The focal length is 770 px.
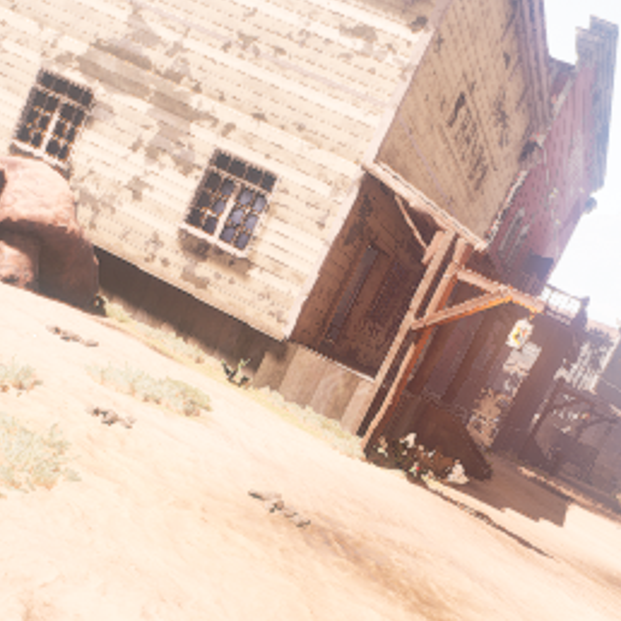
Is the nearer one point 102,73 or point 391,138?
point 391,138

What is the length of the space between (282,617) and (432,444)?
12099mm

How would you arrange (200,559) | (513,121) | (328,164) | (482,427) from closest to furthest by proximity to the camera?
(200,559), (328,164), (513,121), (482,427)

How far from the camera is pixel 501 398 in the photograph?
23.8 meters

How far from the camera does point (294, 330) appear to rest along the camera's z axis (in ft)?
43.5

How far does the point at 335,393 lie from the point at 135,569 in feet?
29.0

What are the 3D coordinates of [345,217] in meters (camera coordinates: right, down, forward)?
(0.61, -1.41, 13.14)

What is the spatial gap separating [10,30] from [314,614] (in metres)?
14.6

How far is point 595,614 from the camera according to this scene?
26.4ft

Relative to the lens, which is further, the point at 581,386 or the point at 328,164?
the point at 581,386

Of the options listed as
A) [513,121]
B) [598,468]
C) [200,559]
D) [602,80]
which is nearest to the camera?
[200,559]

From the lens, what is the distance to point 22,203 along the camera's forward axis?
482 inches

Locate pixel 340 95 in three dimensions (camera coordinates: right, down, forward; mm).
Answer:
(542, -3383, 13526)

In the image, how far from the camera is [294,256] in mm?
13362

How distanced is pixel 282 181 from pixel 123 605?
10.8 metres

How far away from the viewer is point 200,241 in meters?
14.0

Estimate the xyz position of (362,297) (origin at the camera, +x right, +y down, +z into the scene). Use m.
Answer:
(1.08, -0.16, 15.79)

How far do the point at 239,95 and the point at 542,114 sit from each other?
10004 mm

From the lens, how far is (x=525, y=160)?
2177cm

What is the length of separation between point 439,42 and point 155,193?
545 cm

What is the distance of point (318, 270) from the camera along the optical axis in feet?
43.1

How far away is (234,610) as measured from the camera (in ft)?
13.0
